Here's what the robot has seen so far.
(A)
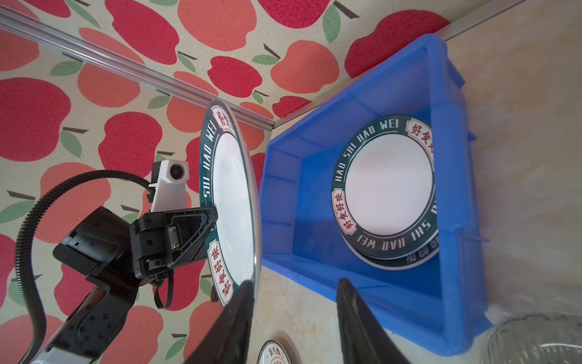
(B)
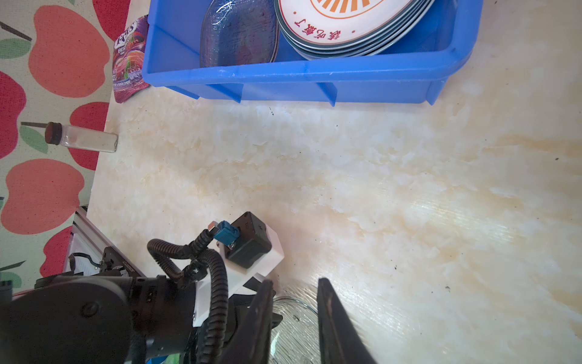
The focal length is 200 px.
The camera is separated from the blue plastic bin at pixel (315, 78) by 168 mm.
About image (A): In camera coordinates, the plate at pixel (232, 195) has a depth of 199 mm.
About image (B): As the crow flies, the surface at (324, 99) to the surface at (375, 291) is 212 mm.
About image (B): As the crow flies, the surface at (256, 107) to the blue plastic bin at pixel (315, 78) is 162 mm.
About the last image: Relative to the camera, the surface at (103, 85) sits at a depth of 561 mm.
